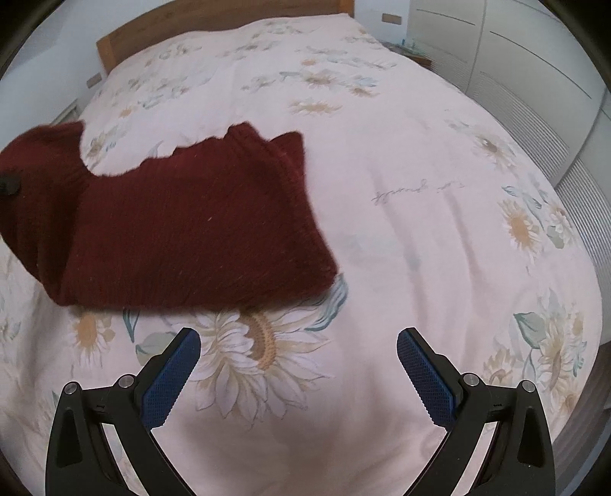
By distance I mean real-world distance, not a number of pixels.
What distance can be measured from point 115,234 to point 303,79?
47.5 centimetres

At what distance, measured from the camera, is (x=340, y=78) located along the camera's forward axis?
16.39 inches

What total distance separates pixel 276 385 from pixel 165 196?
0.755ft

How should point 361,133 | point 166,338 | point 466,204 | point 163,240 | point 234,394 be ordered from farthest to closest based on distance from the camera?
point 361,133 > point 466,204 > point 163,240 > point 166,338 > point 234,394

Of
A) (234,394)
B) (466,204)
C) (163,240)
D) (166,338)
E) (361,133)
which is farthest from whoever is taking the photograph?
(361,133)

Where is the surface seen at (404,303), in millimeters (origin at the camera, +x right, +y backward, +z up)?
(87, -185, -37)

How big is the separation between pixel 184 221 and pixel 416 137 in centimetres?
33.3

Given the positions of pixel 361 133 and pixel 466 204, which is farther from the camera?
pixel 361 133

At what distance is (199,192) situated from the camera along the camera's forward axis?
229 mm

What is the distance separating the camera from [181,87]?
1.593 ft

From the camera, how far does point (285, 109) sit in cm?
33.6

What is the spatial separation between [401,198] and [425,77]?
60.5 cm

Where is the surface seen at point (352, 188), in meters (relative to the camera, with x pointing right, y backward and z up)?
(0.055, -0.245, 0.078)

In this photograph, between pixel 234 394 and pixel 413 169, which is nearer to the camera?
pixel 234 394

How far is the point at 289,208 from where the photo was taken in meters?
0.205

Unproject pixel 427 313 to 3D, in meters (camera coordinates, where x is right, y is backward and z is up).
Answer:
(0.109, -0.179, -0.046)

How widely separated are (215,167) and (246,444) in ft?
0.913

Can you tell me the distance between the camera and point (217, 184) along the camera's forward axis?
0.231 m

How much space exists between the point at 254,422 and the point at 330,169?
267mm

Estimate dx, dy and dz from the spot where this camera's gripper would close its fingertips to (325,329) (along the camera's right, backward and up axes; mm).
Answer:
(17, -52, -18)

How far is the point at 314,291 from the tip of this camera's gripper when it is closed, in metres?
0.053

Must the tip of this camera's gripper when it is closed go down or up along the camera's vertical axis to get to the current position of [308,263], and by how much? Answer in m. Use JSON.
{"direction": "up", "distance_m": 0.035}

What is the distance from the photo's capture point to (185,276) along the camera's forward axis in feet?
0.616

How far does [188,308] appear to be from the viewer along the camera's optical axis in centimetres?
19.4

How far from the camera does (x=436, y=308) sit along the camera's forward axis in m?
0.181

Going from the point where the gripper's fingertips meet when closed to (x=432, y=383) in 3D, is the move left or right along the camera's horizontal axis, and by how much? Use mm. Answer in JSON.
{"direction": "right", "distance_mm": 50}
